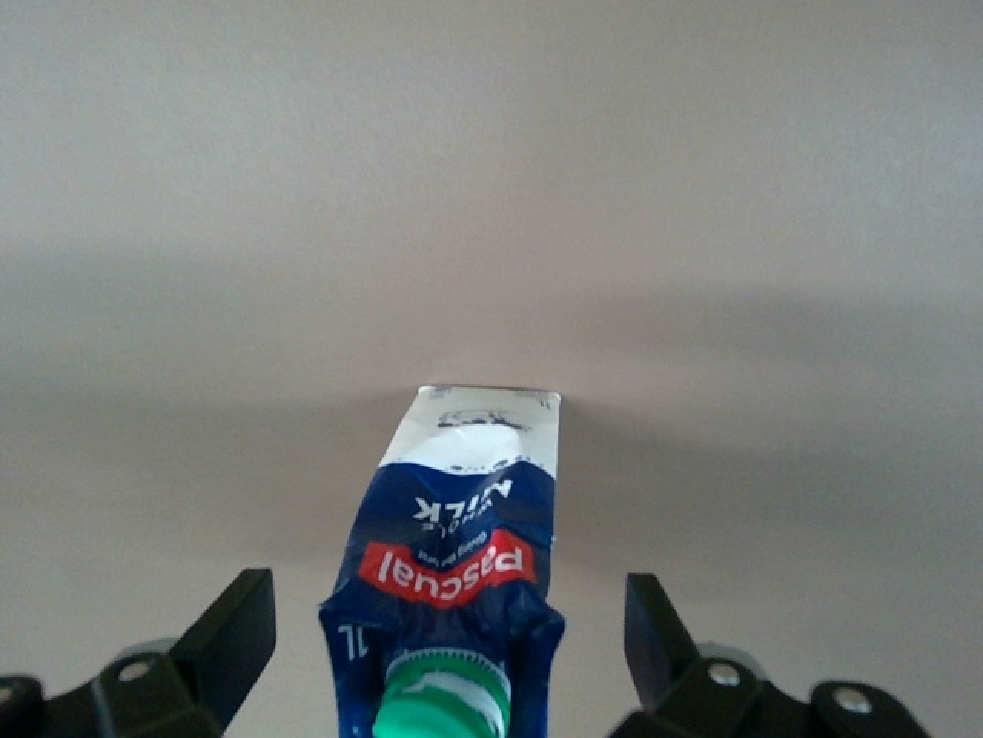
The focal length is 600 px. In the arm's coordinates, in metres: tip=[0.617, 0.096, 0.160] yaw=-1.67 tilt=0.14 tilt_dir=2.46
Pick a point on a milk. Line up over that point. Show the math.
Milk: pixel (453, 600)
Going straight down, the gripper lands at: (456, 587)
Offset right in the image ~ 0.001 m
Offset up in the image ~ 0.001 m
Image right, in the arm's axes = (cos(yaw), sin(yaw)) = (cos(-1.67), sin(-1.67)) = (-0.099, -0.995)
Image up, in the arm's axes = (-sin(yaw), cos(yaw)) = (0.995, -0.099)
Move = offset right * image right + offset up * image up = 0.001 * (-0.099, -0.995) + 0.001 * (0.995, -0.099) = (0.001, -0.001) m
New position = tip + move = (0.617, 0.096) + (0.001, -0.001) = (0.618, 0.095) m
Length of the move = sqrt(0.001**2 + (-0.001)**2) = 0.001 m
Lined up already (within 0.02 m)? 0.001 < 0.02, so yes
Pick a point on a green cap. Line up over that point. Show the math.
Green cap: pixel (443, 708)
Going straight down, the gripper lands at: (456, 587)
Offset right in the image ~ 0.002 m
Offset up in the image ~ -0.010 m
Image right, in the arm's axes = (cos(yaw), sin(yaw)) = (cos(-1.67), sin(-1.67)) = (-0.099, -0.995)
Image up, in the arm's axes = (-sin(yaw), cos(yaw)) = (0.995, -0.099)
Move = offset right * image right + offset up * image up = 0.002 * (-0.099, -0.995) + (-0.010) * (0.995, -0.099) = (-0.010, -0.001) m
New position = tip + move = (0.617, 0.096) + (-0.010, -0.001) = (0.607, 0.095) m
Length of the move = sqrt((-0.010)**2 + (-0.001)**2) = 0.010 m
Lined up already (within 0.02 m)? 0.010 < 0.02, so yes
